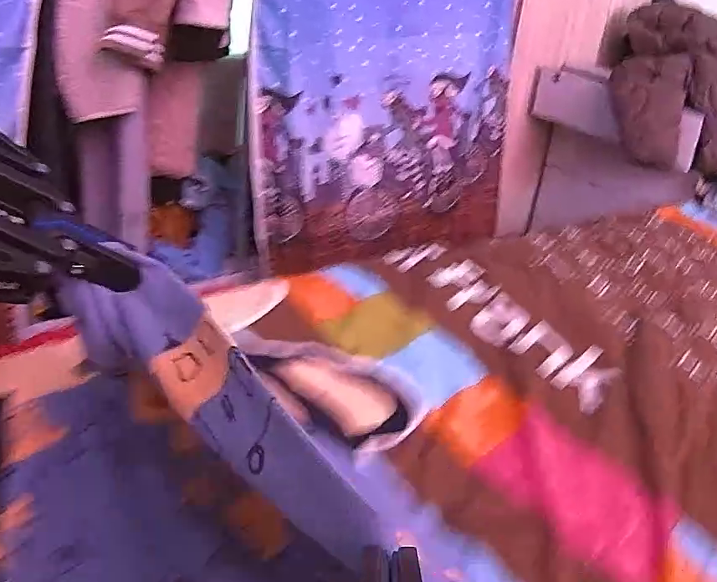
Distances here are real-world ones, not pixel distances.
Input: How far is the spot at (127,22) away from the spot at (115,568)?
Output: 28.5 inches
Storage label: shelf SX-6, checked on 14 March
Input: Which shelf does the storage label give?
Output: The label gives shelf SX-6.
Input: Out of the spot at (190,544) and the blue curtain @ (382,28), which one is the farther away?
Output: the blue curtain @ (382,28)
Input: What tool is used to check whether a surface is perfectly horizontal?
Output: A spirit level.
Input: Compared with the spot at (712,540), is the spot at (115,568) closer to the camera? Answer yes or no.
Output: yes
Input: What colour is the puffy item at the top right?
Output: The puffy item is brown.
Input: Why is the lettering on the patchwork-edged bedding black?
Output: The lettering on that bedding is actually white, not black.
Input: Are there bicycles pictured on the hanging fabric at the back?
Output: Yes, there are.
